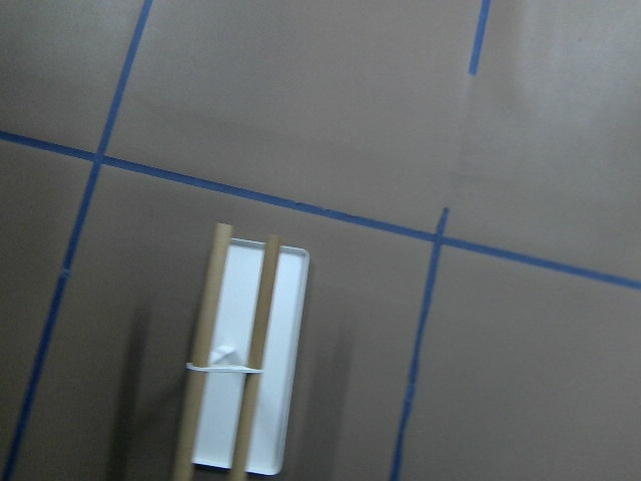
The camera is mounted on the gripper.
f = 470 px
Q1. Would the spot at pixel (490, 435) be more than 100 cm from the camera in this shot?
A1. no

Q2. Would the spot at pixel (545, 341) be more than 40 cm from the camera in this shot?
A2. yes

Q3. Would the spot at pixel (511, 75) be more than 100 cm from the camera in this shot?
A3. no

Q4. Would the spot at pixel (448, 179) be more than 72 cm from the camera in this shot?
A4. no

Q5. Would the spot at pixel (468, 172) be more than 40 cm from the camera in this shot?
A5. yes

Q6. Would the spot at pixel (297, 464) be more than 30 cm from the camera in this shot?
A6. yes

